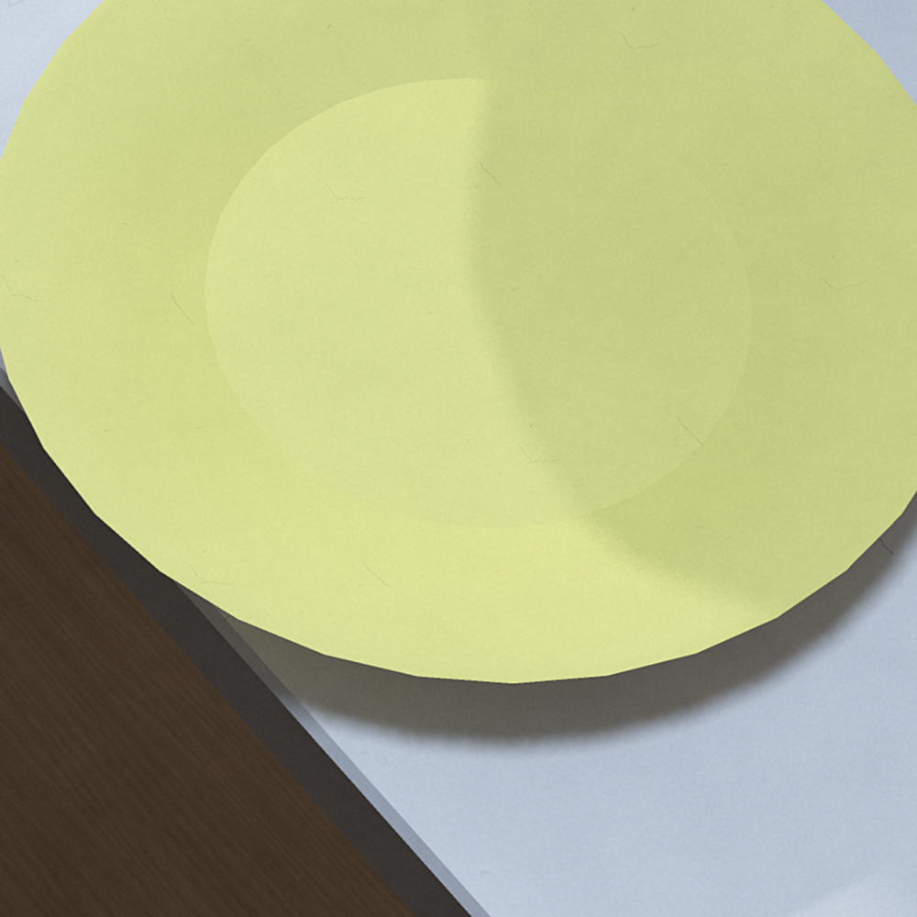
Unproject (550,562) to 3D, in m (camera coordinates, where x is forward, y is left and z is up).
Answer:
(0.501, -0.017, -0.020)

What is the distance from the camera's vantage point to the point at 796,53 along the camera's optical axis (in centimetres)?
56.0

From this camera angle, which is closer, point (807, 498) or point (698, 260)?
point (807, 498)

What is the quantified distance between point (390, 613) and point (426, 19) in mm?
149

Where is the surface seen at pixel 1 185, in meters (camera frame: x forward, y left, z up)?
(0.521, 0.090, 0.054)

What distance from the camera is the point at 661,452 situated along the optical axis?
0.52m

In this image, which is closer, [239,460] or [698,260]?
[239,460]

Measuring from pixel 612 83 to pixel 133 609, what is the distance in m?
0.81

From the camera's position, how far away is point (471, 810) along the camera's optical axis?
1.583 feet

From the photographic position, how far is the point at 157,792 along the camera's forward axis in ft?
4.22

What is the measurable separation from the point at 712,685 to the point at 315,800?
0.08 meters

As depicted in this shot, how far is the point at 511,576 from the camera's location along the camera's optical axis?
19.59 inches

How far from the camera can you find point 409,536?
0.50 metres

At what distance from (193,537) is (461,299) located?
3.33 inches

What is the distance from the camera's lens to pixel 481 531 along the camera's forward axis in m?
0.51

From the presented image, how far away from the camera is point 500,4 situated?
571 mm
